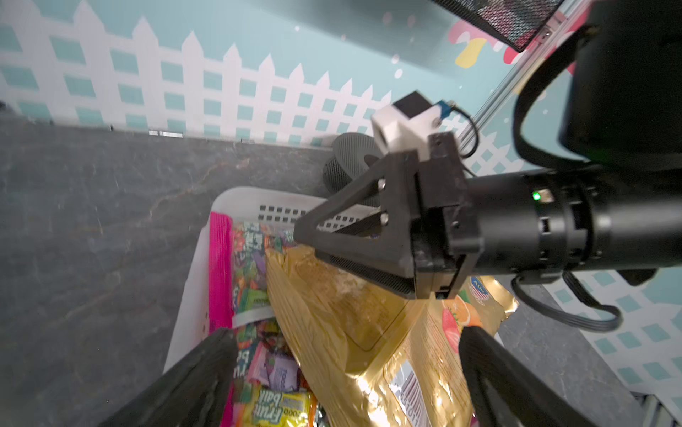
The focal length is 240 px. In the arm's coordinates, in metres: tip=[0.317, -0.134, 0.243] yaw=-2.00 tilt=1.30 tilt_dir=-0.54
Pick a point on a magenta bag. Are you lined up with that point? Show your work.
Magenta bag: pixel (219, 270)
Spot straight below the gripper: (285, 397)
Error right in the picture: about -0.073 m
Error up in the picture: about 0.083 m
Picture right, in the arm's axes = (cos(yaw), sin(yaw)) = (cos(-2.00), sin(-2.00)) = (-0.416, -0.909)
Picture up, in the arm's axes = (-sin(yaw), cos(yaw)) = (0.909, -0.416)
Move = error right * picture right + error up * picture up = -0.073 * (-0.416, -0.909) + 0.083 * (0.909, -0.416) = (0.106, 0.032) m
New position = tip + move = (0.317, -0.134) + (0.106, 0.032) = (0.423, -0.102) m
Distance to move = sqrt(0.106^2 + 0.032^2) = 0.111 m
Lined up (within 0.02 m)? 0.111 >= 0.02, so no
